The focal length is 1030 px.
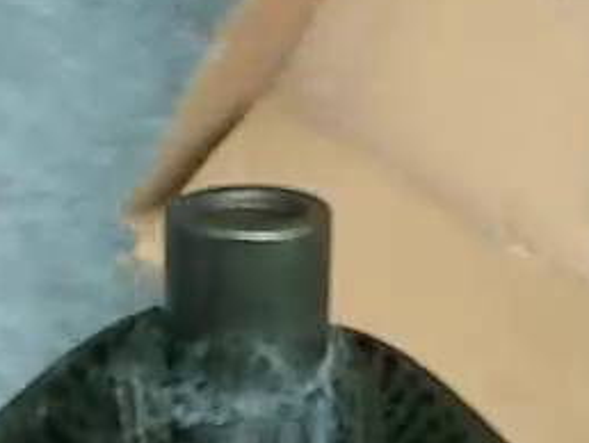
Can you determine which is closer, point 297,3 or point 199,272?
point 199,272

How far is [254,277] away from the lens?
10.3 cm

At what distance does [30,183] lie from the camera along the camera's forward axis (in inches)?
7.56

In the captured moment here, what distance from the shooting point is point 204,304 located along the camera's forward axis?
106 millimetres

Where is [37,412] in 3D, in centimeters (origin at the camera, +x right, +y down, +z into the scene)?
(-2.6, 1.9, 10.5)

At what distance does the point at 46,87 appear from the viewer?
188 millimetres

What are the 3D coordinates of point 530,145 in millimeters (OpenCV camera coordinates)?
(41, -13, 176)

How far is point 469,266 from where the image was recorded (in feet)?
0.554

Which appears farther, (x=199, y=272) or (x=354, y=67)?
(x=354, y=67)

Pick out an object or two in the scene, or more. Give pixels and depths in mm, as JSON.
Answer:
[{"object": "black sleeve", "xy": [247, 291], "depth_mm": 104}, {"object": "cardboard box", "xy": [533, 14], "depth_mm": 172}]

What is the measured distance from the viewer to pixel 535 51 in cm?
17.3

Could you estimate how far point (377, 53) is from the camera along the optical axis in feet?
0.578

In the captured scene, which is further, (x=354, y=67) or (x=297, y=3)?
(x=354, y=67)

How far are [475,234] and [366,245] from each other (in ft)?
0.091

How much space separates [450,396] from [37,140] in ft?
0.351

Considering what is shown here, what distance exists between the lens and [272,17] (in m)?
0.147
